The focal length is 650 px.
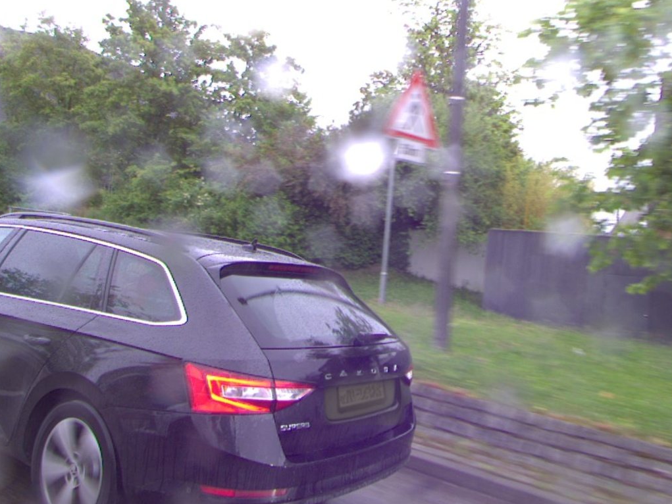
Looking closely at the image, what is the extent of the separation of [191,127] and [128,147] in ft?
9.76

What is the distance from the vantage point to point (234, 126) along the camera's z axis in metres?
27.7

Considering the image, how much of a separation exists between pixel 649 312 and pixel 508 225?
6.55 m

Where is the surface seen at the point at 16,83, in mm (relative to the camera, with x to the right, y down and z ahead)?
(-13852, -7059, 29650)

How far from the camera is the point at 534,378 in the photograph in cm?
590

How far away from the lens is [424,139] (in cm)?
660

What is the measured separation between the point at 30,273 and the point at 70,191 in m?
27.8

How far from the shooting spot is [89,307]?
10.7ft

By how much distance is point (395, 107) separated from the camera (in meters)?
6.15

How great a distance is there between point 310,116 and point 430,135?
1924cm

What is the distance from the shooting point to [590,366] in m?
6.35

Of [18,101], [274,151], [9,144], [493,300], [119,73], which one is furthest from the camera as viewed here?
[9,144]

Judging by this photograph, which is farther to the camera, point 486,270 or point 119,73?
point 119,73

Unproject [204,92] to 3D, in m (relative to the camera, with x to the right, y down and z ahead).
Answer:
(-5.41, -6.39, 27.62)

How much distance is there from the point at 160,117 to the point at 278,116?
5275 millimetres

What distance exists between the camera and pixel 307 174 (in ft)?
69.2

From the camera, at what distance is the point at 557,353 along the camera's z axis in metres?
6.84

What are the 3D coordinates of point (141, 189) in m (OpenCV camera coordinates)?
(-6.90, -2.17, 24.02)

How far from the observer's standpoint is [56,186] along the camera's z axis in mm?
29063

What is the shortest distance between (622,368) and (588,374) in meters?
0.61

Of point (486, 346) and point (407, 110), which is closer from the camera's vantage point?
point (407, 110)

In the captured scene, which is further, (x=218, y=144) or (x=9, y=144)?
(x=9, y=144)

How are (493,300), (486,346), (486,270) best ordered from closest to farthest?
(486,346) < (493,300) < (486,270)
